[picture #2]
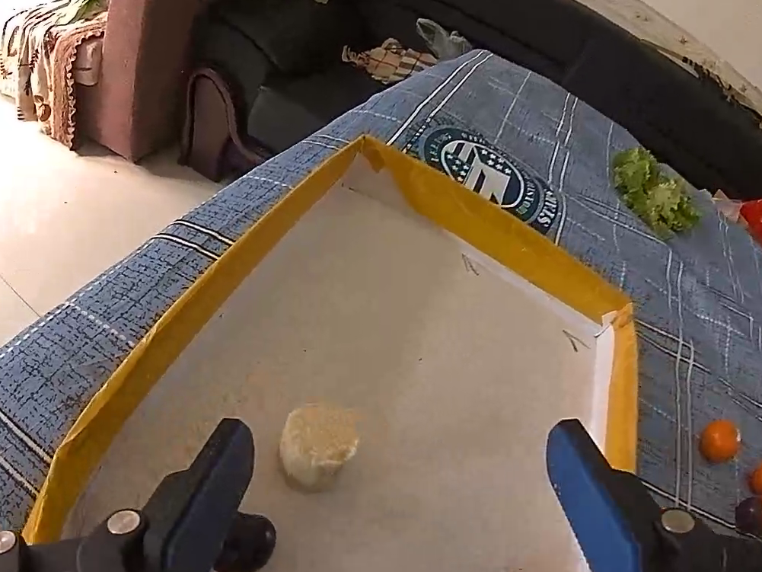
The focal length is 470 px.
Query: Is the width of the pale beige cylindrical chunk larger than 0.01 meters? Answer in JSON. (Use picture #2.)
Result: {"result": true}
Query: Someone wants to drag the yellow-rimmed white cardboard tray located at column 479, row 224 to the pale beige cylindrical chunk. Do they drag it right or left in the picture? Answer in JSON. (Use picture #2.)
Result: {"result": "left"}
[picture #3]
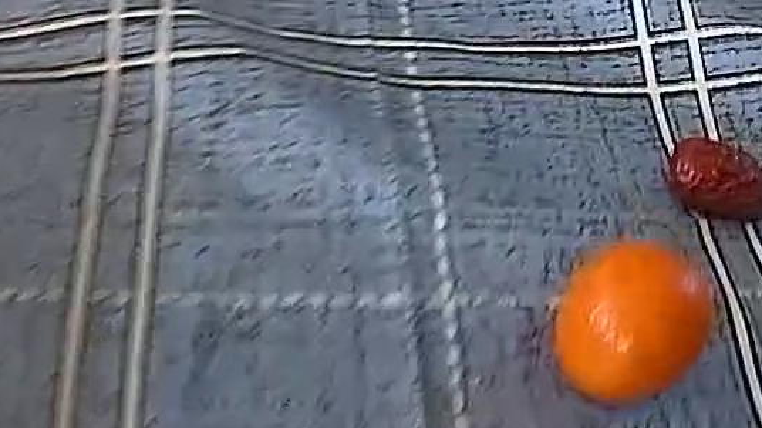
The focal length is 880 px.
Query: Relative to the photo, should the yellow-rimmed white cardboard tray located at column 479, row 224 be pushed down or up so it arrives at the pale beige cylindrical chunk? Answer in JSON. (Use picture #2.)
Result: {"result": "down"}
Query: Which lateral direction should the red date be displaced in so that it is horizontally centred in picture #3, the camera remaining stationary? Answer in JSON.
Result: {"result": "left"}
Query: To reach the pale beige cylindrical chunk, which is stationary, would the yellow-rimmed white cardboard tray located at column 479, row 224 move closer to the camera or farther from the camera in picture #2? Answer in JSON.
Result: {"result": "closer"}
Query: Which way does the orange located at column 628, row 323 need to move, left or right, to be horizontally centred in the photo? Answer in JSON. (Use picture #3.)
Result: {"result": "left"}
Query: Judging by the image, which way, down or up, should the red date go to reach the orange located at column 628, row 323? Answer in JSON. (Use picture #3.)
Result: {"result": "down"}
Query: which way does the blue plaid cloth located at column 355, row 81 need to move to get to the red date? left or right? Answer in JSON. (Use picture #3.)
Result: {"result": "right"}
